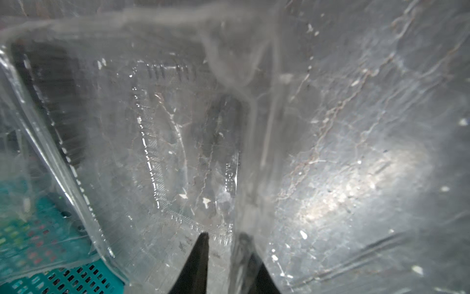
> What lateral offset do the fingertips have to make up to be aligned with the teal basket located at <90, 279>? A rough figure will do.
23 cm left.
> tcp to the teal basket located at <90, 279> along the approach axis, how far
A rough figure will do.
Approx. 9 cm.
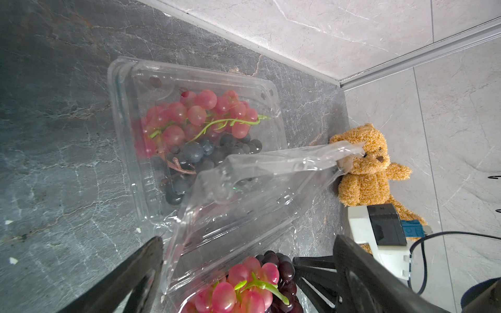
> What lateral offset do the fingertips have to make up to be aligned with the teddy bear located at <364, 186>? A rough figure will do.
29 cm right.
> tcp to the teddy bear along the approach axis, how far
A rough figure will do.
Approx. 29 cm.
